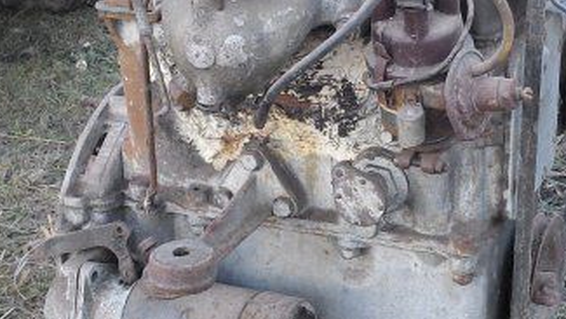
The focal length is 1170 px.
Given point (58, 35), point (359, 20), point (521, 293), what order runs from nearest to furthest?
point (359, 20) < point (521, 293) < point (58, 35)

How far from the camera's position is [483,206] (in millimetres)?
2210

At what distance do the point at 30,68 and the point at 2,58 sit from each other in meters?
0.16

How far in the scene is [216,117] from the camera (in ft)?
7.52

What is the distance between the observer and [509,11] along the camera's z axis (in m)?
1.92

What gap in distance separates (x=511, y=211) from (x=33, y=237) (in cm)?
156

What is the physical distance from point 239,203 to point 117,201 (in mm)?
359

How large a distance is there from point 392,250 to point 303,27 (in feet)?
1.69

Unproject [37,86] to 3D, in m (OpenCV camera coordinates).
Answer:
(-0.84, -0.25, 4.18)

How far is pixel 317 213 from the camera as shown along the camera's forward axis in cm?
232

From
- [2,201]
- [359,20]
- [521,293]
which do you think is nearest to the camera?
[359,20]

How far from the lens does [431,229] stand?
222 centimetres

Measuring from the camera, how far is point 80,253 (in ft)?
8.08

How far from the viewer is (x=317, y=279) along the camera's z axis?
239cm

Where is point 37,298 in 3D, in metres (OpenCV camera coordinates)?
(-0.62, 0.35, 3.05)

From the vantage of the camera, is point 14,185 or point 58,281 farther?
point 14,185

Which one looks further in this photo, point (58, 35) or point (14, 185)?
point (58, 35)

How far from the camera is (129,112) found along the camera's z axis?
94.3 inches

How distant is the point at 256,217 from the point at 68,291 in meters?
0.41

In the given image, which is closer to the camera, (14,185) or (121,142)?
(121,142)

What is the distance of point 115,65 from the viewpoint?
429 cm

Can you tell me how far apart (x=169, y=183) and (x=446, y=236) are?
0.58 metres

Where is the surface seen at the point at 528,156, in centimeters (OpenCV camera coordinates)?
(47, -1, 220)
